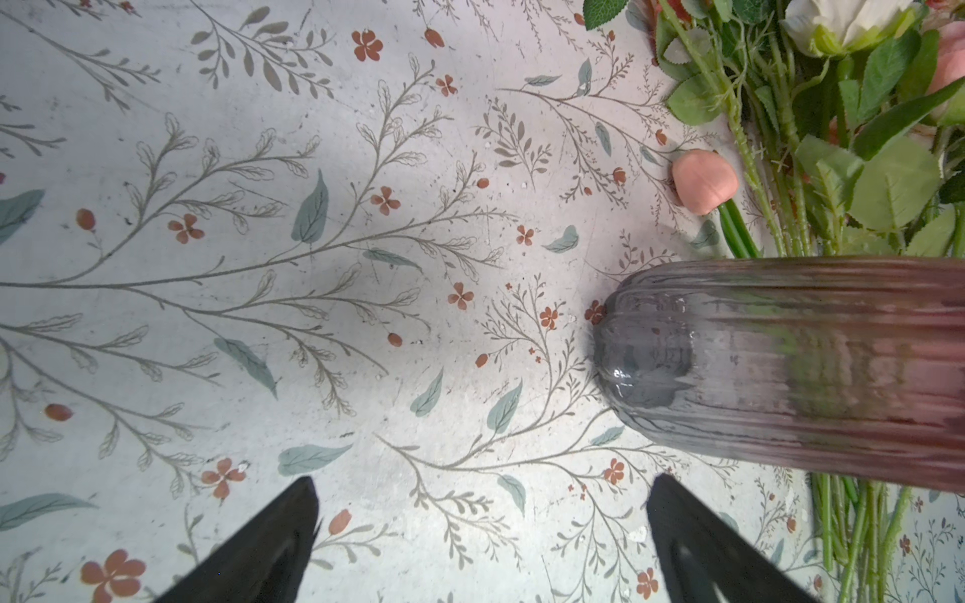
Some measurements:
> If the items were listed from top to bottom as they appear in the image, would the pink bud at (x=705, y=179) come before the vase at (x=792, y=363)?
yes
> Would an on-camera flash light the pink bud at (x=705, y=179) less strongly than the vase at (x=792, y=363)?
yes
> Would the vase at (x=792, y=363) need a longer hook than the pink bud at (x=705, y=179) to pull it in to the camera?
no
